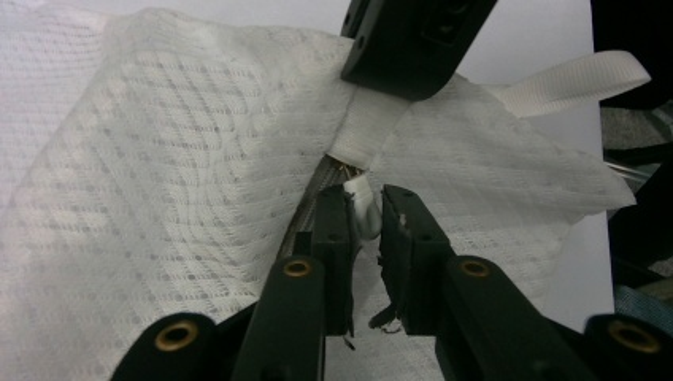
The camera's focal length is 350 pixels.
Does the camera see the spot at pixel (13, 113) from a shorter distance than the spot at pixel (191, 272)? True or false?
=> false
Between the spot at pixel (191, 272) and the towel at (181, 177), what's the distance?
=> approximately 4.2 cm
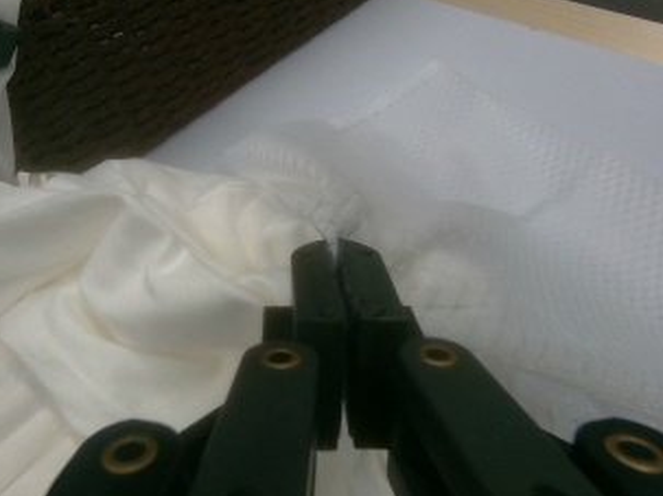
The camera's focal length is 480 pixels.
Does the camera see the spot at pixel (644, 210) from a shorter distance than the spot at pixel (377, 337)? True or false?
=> false
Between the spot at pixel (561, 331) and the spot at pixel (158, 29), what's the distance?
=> approximately 28.2 cm
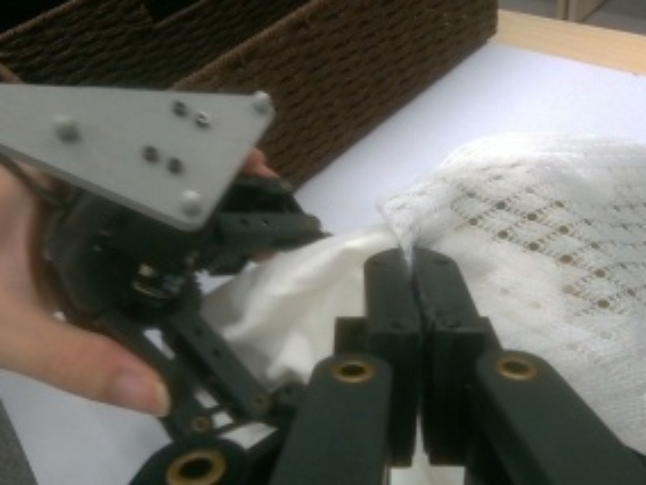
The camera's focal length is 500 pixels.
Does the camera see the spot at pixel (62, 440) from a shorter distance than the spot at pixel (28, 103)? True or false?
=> false
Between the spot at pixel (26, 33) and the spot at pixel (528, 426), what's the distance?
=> approximately 52.2 cm
